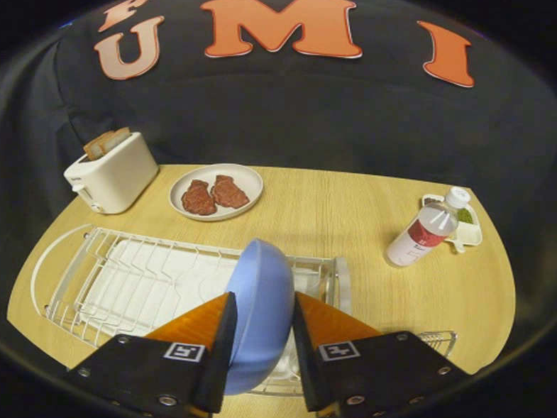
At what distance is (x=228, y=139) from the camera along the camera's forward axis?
1.860 ft

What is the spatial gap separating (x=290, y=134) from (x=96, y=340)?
627mm

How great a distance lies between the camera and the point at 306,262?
29.4 centimetres

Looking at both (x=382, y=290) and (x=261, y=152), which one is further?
(x=261, y=152)

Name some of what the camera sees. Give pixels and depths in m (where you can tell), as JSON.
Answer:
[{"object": "light blue plate", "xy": [259, 327]}, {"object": "plastic bottle", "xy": [425, 231], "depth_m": 0.262}, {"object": "wire basket", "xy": [438, 339]}, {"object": "white wire dish rack", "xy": [130, 281]}, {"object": "white toaster", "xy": [110, 174], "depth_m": 0.360}, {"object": "wooden table", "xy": [335, 206], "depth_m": 0.448}]

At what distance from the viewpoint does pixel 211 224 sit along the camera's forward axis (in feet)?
1.354

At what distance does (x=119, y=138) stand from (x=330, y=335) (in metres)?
0.519

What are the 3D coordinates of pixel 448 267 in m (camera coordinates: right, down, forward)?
(0.327, 0.121, 0.340)

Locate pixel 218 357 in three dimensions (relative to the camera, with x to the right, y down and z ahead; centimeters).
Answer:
(-2.3, 7.0, 7.5)

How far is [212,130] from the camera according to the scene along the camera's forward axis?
550 millimetres

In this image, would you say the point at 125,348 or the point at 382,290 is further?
the point at 382,290

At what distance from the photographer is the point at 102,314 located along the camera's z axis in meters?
0.256

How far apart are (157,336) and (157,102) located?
63.1 centimetres

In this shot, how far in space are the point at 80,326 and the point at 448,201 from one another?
59.9cm

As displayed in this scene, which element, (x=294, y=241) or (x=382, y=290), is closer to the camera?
(x=382, y=290)

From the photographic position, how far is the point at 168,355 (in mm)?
61

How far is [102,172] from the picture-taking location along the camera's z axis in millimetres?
339

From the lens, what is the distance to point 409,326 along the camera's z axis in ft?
0.903
